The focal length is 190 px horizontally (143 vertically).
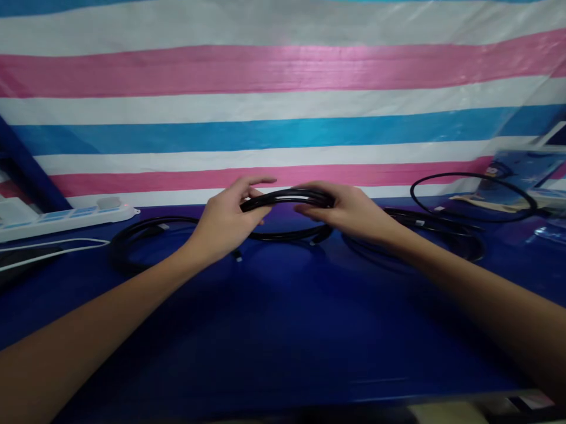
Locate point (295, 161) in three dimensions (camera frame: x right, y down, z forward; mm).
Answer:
(30, -162, 453)

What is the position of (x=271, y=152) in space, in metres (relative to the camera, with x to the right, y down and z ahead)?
(-0.027, -0.184, 0.433)

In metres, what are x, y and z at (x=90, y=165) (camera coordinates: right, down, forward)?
(-0.423, -0.137, 0.370)

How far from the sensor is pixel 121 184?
0.43 meters

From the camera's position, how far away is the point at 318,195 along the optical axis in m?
0.21

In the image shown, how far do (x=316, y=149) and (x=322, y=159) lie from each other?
0.03m

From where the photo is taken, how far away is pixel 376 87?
1.219 ft

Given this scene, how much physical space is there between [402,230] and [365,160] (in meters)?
0.34

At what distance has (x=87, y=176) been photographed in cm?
39.0

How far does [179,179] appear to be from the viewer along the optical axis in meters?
0.45

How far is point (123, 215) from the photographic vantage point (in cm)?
35.1

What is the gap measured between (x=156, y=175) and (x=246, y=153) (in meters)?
0.23

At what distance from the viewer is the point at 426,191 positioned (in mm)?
533

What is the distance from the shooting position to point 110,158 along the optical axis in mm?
375

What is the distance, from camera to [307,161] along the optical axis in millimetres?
453

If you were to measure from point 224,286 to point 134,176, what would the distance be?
404mm
